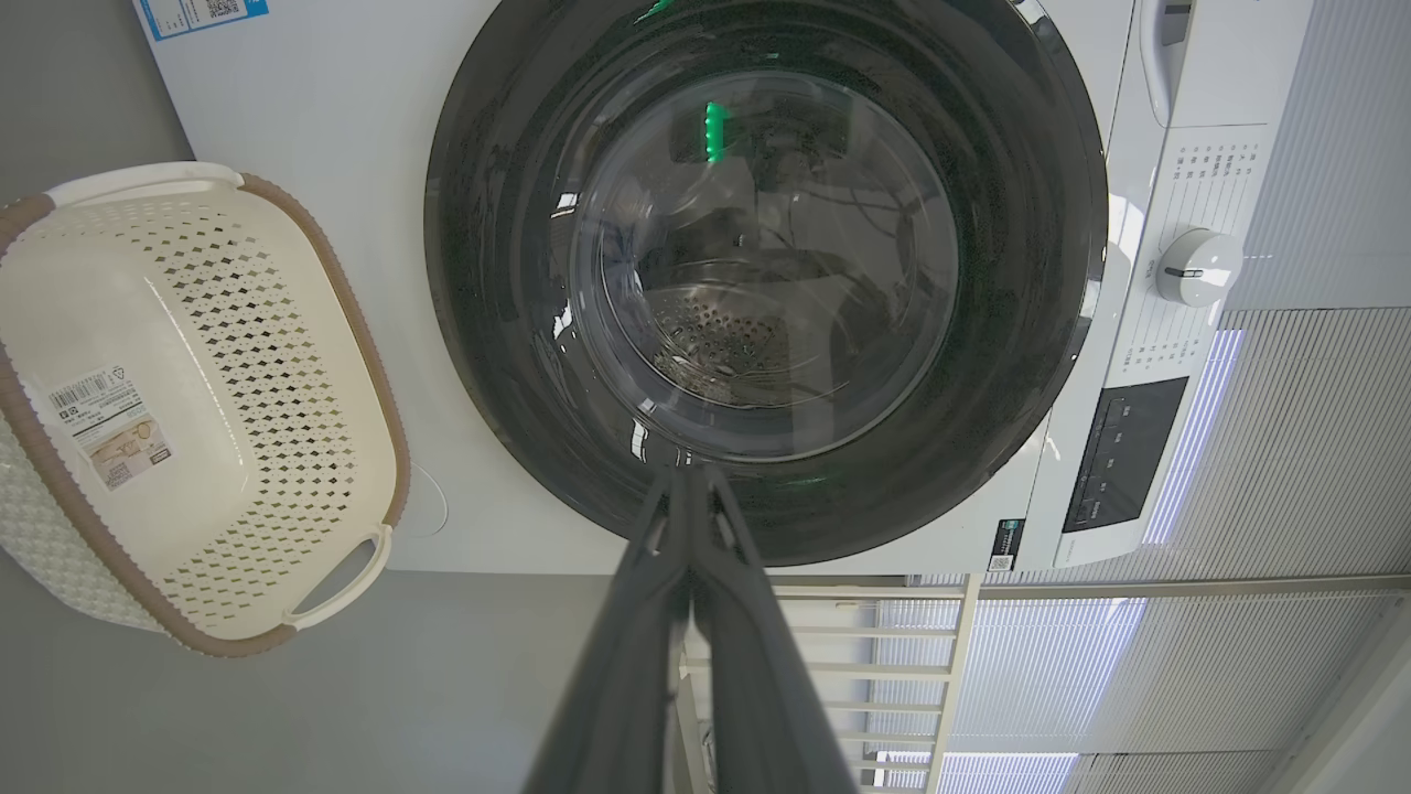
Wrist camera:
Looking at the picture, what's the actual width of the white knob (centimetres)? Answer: 4.7
